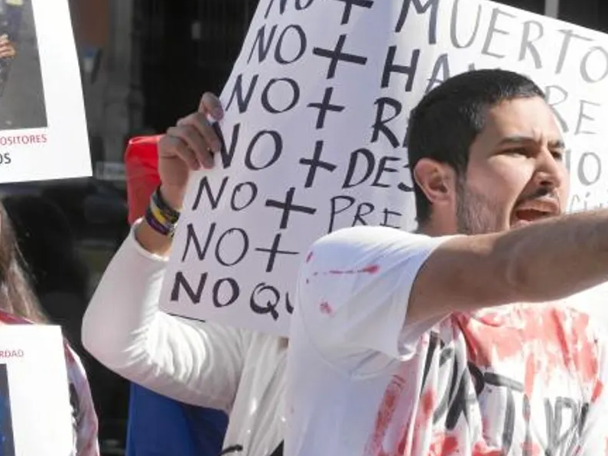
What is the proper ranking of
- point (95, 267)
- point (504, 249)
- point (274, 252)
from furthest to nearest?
point (95, 267) → point (274, 252) → point (504, 249)

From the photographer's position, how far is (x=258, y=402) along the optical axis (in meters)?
8.88

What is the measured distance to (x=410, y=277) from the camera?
22.1ft

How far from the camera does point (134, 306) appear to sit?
8.83 metres

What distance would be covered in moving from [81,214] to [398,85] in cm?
624

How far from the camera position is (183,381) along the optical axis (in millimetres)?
9118

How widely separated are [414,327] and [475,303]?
20cm

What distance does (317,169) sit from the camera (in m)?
8.68

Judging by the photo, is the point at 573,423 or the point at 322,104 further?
the point at 322,104

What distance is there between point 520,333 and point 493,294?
29.5 inches

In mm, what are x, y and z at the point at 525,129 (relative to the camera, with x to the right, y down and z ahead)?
(353, -157, 7413)

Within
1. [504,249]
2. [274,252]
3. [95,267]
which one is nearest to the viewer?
[504,249]

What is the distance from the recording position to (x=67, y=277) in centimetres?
1487

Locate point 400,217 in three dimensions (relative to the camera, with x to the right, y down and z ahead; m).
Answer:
(0.18, -0.02, 8.69)

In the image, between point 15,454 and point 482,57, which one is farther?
point 482,57

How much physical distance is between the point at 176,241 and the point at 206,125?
0.84 ft

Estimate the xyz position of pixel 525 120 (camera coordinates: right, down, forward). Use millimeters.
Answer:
(354, -172, 7436)

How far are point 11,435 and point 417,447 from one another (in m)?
0.64

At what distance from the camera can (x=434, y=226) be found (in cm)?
748

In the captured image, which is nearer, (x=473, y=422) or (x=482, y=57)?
(x=473, y=422)

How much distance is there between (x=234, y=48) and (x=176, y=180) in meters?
6.14

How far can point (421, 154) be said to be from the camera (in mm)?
7556

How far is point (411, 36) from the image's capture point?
8761 millimetres
